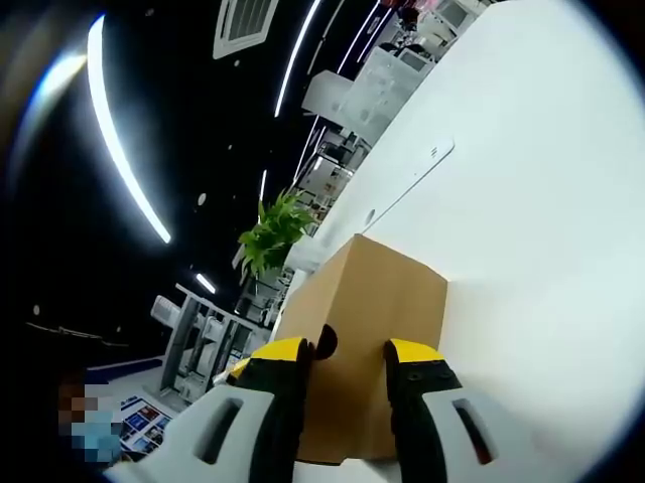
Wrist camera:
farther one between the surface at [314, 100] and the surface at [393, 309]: the surface at [314, 100]
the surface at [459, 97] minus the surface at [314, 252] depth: -21.8 in
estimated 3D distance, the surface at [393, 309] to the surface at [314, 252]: 27.7 in
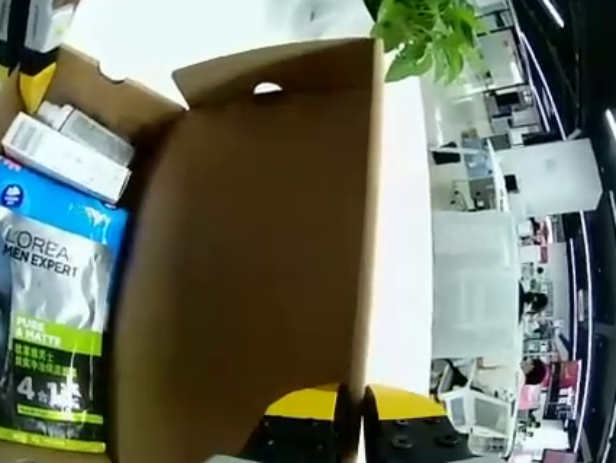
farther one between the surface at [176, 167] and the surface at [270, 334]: the surface at [176, 167]
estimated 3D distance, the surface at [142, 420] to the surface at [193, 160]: 7.4 in
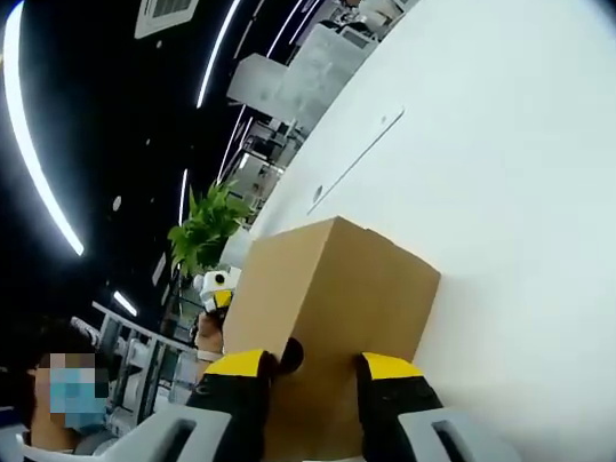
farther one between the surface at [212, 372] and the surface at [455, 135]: the surface at [455, 135]
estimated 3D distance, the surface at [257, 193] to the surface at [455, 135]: 235.0 in
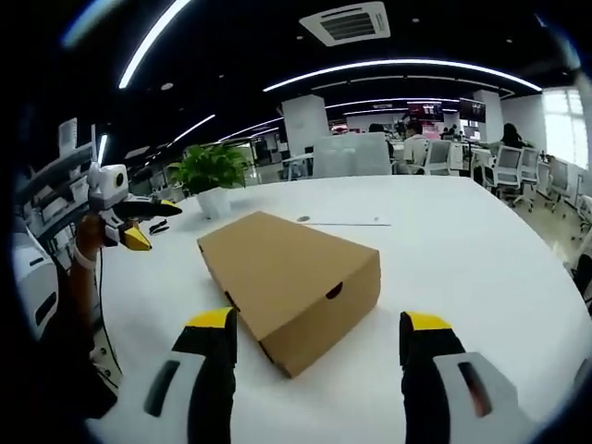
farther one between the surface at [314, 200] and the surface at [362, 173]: the surface at [362, 173]
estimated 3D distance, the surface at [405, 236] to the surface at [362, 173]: 28.7 in
